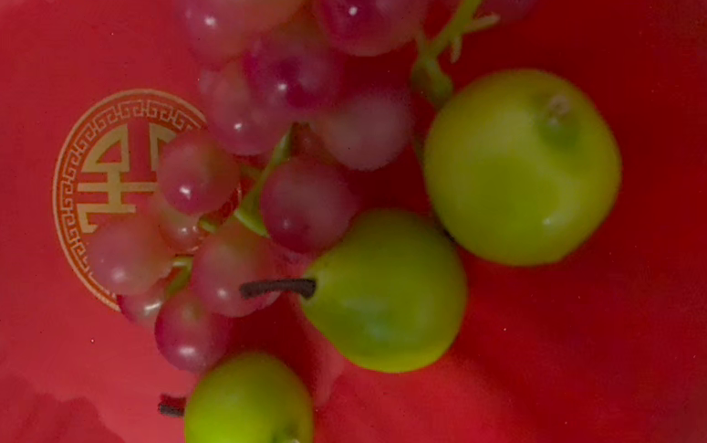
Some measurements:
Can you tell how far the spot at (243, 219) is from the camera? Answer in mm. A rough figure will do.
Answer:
approx. 129 millimeters
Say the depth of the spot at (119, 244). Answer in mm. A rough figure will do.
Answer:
approx. 136 millimeters
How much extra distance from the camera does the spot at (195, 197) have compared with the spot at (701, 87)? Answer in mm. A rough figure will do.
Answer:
approx. 36 millimeters
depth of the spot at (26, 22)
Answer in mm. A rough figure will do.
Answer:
approx. 163 millimeters
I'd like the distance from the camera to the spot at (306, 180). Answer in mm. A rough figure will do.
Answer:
approx. 118 millimeters
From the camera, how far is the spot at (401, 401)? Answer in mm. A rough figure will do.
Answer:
approx. 146 millimeters
